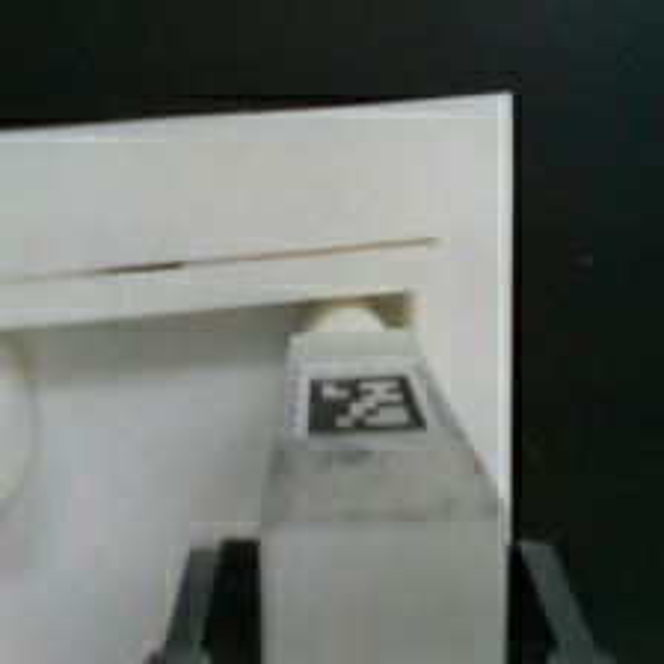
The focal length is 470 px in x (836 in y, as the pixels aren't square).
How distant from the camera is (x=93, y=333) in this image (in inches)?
5.94

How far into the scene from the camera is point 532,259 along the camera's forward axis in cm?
16.1

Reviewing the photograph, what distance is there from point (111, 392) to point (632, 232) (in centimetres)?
17.9

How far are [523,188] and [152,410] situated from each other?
13.0 centimetres

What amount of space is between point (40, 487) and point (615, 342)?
0.198 metres

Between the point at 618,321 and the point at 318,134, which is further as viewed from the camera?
the point at 618,321

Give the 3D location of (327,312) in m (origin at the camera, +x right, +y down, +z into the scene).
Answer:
(-0.003, -0.002, 0.132)

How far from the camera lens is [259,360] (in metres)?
0.155

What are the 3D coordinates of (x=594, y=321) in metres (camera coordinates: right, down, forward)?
(0.090, -0.001, 0.165)

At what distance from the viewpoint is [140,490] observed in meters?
0.157

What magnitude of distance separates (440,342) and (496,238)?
2.2cm

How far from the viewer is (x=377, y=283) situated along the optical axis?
0.128m

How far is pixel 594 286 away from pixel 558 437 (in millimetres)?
32

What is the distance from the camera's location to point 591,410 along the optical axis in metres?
0.168

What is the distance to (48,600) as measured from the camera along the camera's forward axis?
0.159m

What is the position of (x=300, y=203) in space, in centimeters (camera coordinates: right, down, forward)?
(-1.0, -1.9, 12.4)

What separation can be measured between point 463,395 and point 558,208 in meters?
0.058

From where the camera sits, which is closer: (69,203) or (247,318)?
(69,203)

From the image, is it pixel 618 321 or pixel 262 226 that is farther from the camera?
pixel 618 321

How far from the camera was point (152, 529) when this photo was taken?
15.9cm

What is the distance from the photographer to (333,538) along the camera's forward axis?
62 mm
